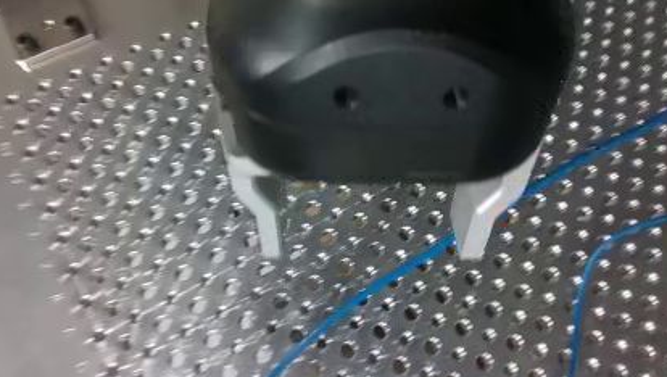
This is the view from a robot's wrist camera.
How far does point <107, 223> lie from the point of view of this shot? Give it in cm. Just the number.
28.3
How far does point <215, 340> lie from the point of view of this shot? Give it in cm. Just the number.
26.1
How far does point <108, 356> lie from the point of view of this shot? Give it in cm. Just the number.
25.8
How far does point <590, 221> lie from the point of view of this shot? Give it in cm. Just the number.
28.7
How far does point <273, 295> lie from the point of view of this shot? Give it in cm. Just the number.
27.0
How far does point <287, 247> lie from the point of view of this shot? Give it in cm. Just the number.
27.9
